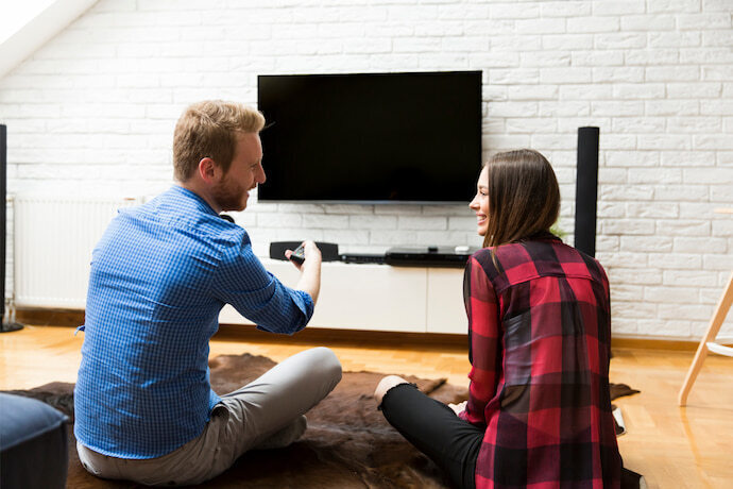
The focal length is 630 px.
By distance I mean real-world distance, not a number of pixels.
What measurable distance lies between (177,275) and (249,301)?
16 centimetres

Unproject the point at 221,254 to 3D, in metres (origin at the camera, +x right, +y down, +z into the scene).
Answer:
(-0.29, 0.02, 1.26)

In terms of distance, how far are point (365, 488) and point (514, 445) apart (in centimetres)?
48

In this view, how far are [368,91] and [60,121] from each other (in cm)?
189

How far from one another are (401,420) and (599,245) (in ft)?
6.97

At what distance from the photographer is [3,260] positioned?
11.4 ft

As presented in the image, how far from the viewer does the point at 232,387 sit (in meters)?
2.50

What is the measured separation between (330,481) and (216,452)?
1.01 feet

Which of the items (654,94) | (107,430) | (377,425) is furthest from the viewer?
(654,94)

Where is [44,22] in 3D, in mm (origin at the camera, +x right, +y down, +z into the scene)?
(-1835, -1261, 3580)

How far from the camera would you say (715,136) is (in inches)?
126

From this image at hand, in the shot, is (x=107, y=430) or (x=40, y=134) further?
(x=40, y=134)

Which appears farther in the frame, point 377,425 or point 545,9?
point 545,9

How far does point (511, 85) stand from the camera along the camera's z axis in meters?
3.35

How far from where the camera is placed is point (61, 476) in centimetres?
76

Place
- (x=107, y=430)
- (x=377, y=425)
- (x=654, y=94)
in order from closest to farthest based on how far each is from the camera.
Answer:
(x=107, y=430) → (x=377, y=425) → (x=654, y=94)

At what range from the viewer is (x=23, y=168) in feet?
12.6

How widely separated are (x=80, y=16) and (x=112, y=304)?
3.07m

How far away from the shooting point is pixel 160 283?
125 cm

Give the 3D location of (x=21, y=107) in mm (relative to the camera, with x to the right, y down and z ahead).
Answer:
(-2084, -825, 3803)

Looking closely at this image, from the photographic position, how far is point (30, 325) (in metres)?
3.76

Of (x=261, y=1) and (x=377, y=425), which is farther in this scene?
(x=261, y=1)

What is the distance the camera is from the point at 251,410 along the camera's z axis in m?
1.55
